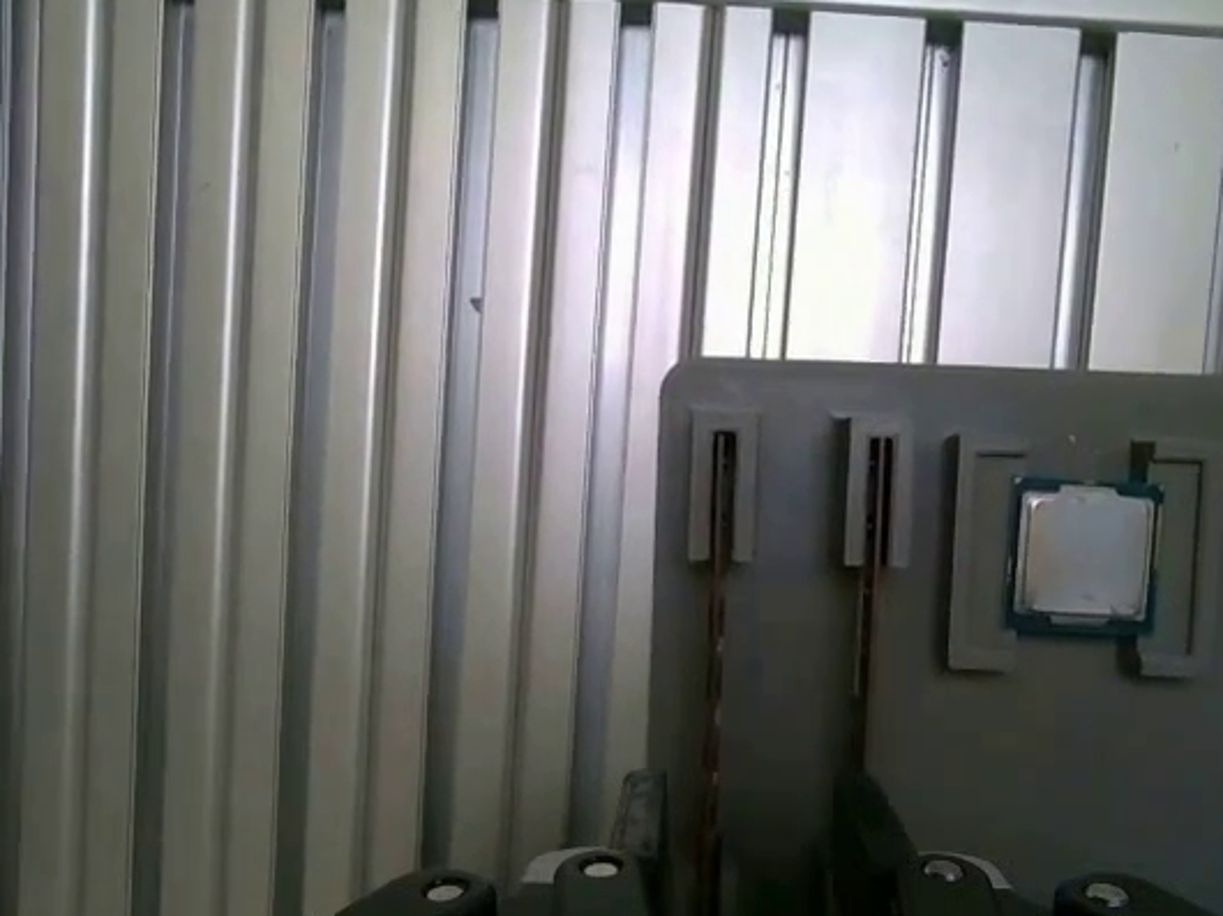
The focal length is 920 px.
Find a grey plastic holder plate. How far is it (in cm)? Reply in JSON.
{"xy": [1058, 757], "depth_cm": 23.1}
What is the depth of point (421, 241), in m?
0.237
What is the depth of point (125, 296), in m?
0.239
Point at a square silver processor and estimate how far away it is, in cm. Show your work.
Pixel: (1088, 538)
Edge pixels: (1078, 624), (1091, 484)
Span in the image = √((1091 - 1078)² + (624 - 484)²) = 141 px
Actual span ≈ 3.4 cm
Depth = focal length · actual span / span in the image = 920 · 3.4 / 141 = 22.2 cm
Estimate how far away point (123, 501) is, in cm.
24.2
